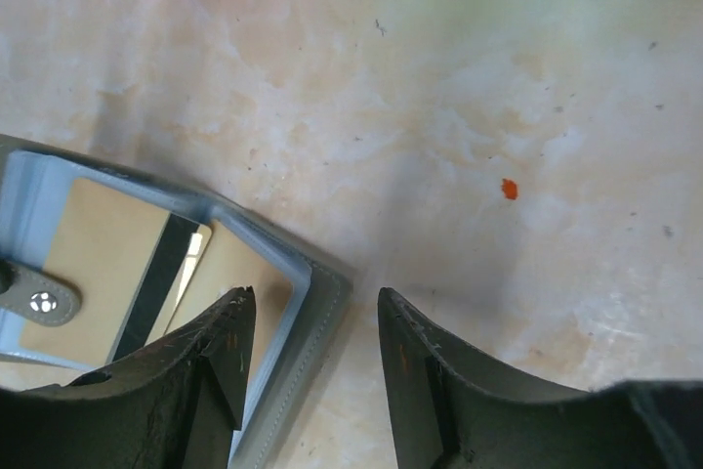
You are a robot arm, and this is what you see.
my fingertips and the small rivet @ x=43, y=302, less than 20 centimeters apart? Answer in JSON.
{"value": true}
